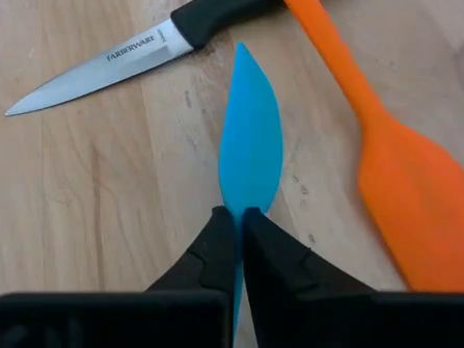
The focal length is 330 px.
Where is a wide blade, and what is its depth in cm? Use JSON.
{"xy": [155, 47], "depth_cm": 12.3}
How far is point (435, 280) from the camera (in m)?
0.087
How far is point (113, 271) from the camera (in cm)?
9.3
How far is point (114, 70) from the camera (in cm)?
12.0
